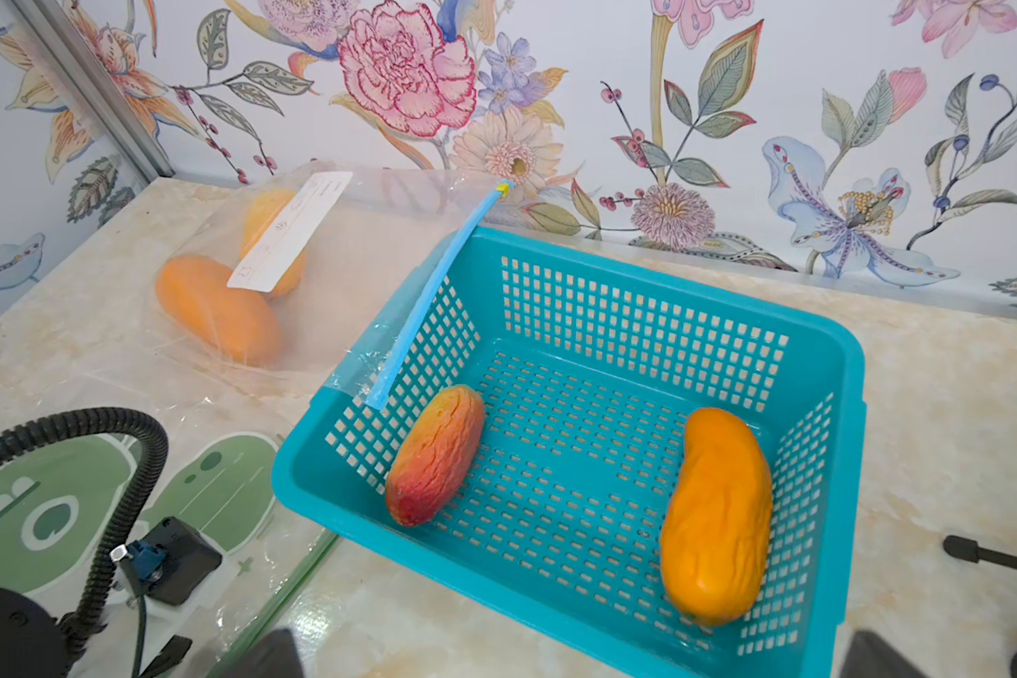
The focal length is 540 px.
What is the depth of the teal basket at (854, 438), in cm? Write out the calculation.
True size ~ 26.4 cm
Edge pixels: (528, 626), (693, 282)
Apparent size = sqrt((693 - 528)**2 + (626 - 282)**2) = 382 px
Depth = focal length * true size / apparent size = 540 * 26.4 / 382 = 37.3 cm
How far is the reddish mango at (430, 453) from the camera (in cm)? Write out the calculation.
True size ~ 5.3 cm
Edge pixels: (405, 441), (468, 472)
Apparent size = sqrt((468 - 405)**2 + (472 - 441)**2) = 70 px
Depth = focal length * true size / apparent size = 540 * 5.3 / 70 = 40.9 cm
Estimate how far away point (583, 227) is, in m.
0.624
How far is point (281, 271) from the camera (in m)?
0.462
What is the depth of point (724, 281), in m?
0.576
